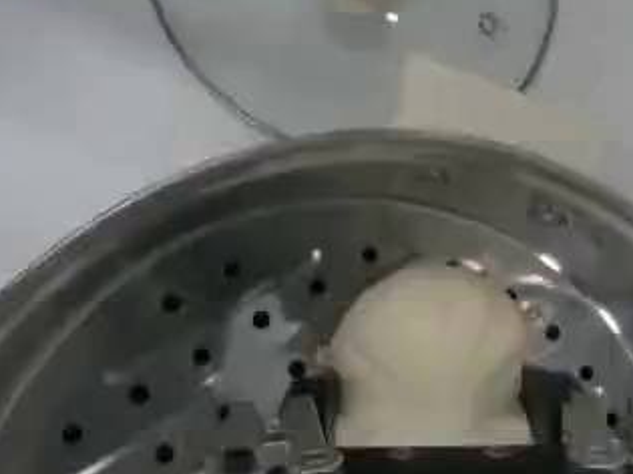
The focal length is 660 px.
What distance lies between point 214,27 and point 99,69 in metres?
0.073

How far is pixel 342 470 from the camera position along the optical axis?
13.0 cm

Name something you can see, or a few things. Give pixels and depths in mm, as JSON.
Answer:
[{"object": "white baozi", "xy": [427, 344], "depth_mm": 181}]

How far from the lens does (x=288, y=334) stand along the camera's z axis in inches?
9.83

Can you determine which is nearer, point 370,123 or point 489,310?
point 489,310

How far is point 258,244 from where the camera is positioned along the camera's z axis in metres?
0.250

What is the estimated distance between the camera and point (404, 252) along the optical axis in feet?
0.835

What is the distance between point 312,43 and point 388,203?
0.700 feet

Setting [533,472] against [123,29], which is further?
[123,29]

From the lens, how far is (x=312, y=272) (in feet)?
0.833

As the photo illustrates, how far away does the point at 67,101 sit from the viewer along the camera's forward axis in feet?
1.326

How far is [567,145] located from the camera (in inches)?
8.93

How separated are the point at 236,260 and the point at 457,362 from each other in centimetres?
10.1

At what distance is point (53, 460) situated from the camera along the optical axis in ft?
0.760

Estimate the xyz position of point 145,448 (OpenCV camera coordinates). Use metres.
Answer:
(-0.058, 0.073, 0.236)

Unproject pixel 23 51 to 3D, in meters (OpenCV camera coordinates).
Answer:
(-0.170, -0.109, 0.406)

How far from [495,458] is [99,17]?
0.375m

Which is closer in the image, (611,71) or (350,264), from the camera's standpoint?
(350,264)
